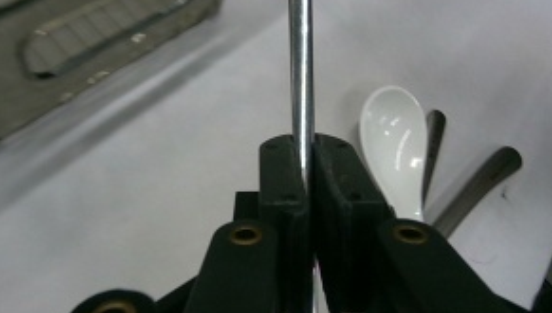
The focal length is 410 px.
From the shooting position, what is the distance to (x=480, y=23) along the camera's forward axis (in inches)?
12.48

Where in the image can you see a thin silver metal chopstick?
(300, 27)

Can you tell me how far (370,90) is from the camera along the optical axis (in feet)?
0.839

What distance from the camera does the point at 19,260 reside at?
16.3cm

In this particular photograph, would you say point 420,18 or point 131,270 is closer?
point 131,270

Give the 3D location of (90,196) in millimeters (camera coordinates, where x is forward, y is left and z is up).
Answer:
(180, 82, -17)

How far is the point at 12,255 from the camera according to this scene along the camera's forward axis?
162mm

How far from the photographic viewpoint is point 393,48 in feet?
0.904

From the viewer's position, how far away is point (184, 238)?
18.7 centimetres

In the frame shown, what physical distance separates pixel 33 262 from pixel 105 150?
5.5cm

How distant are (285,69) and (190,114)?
0.065 m

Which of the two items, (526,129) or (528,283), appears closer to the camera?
(528,283)

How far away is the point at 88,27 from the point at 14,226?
0.335 feet

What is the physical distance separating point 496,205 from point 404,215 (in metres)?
0.072

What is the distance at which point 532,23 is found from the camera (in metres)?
0.340

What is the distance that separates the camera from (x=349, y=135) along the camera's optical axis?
23.8 cm

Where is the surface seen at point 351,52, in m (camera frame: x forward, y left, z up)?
(0.262, -0.048, 0.067)

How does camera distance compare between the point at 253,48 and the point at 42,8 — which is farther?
the point at 253,48
